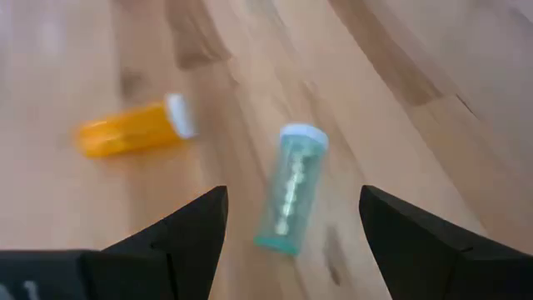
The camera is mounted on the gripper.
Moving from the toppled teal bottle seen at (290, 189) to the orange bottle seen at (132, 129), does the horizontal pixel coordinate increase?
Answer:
No.
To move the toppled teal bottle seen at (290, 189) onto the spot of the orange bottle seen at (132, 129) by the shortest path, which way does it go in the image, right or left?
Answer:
Left.
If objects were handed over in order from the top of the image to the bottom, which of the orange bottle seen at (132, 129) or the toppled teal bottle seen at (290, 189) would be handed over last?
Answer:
The toppled teal bottle.
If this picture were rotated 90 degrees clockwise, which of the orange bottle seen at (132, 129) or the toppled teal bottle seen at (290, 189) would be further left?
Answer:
The toppled teal bottle.
